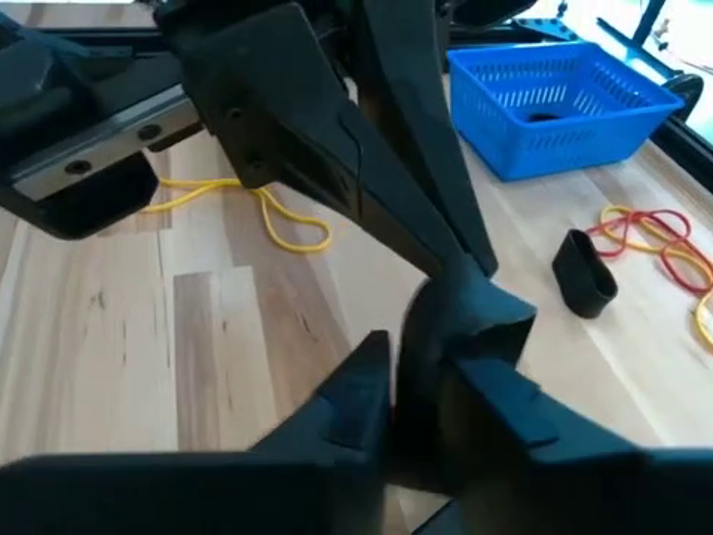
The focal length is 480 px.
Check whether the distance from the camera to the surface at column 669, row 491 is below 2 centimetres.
No
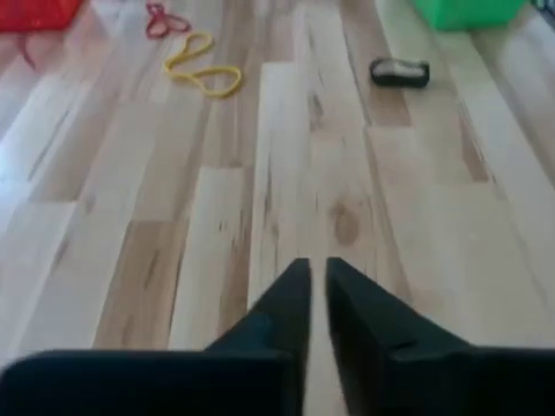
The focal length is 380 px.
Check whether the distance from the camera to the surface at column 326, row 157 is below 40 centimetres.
Yes
